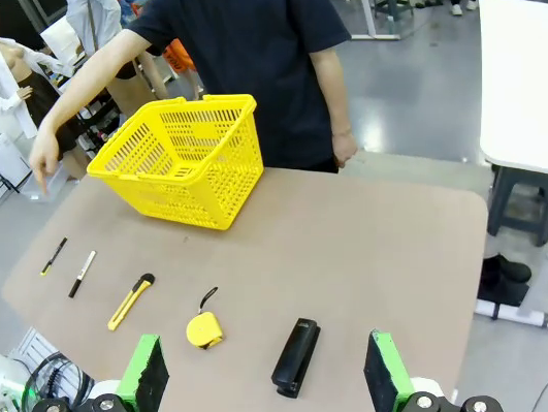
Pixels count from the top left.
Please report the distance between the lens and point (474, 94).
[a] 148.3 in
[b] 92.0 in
[b]
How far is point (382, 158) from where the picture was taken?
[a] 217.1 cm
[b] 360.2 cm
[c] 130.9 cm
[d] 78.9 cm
[a]
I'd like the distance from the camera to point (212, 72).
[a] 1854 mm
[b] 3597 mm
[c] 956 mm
[c]
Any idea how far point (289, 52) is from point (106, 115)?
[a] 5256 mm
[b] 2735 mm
[b]
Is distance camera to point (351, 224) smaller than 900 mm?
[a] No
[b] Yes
[b]
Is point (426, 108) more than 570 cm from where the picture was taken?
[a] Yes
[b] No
[b]
